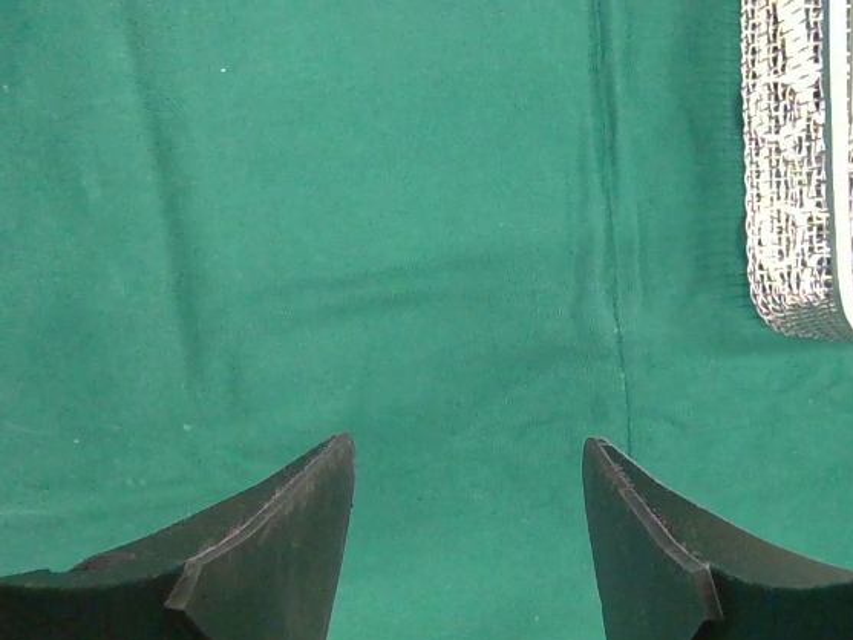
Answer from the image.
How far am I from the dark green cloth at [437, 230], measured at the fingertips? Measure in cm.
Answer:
12.8 cm
